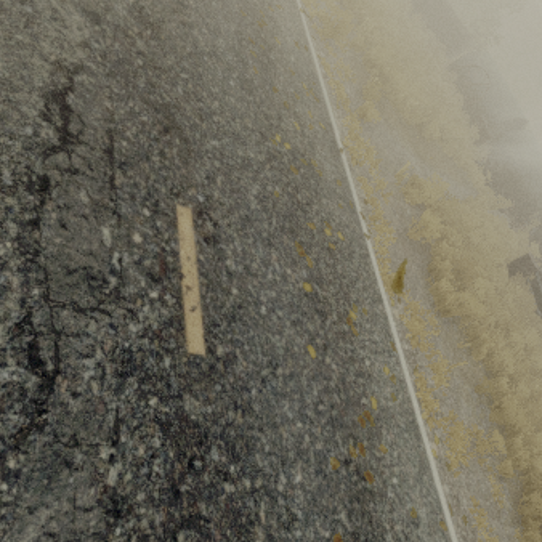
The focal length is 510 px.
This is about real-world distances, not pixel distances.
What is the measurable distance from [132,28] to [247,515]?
5.13 m

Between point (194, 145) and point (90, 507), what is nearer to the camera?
point (90, 507)

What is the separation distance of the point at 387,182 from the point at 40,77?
256 inches

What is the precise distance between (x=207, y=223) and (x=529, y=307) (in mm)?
10527

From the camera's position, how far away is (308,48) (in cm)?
991

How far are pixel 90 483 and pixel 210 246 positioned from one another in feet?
7.80

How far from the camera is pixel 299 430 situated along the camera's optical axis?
494 centimetres

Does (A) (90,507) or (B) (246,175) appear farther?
(B) (246,175)

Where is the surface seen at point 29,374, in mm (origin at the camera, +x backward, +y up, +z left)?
(-3544, -631, 1476)

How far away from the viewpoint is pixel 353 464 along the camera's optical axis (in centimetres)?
530

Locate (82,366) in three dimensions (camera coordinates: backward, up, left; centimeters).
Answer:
(-379, -63, 125)

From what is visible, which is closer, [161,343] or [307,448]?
[161,343]

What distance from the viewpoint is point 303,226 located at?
6658 mm

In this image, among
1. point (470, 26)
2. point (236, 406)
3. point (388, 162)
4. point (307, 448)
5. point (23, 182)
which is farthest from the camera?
point (470, 26)

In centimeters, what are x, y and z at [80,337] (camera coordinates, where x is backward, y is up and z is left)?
(-388, -45, 129)

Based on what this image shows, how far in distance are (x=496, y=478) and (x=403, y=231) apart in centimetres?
451

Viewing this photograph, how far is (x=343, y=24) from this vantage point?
11.1 meters

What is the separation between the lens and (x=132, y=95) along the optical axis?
212 inches

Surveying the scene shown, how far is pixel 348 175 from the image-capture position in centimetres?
860

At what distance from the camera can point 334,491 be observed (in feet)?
16.1

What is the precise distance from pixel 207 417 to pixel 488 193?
52.6 feet

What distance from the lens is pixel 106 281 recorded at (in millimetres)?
4218

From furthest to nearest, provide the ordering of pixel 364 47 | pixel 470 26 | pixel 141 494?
pixel 470 26 > pixel 364 47 > pixel 141 494
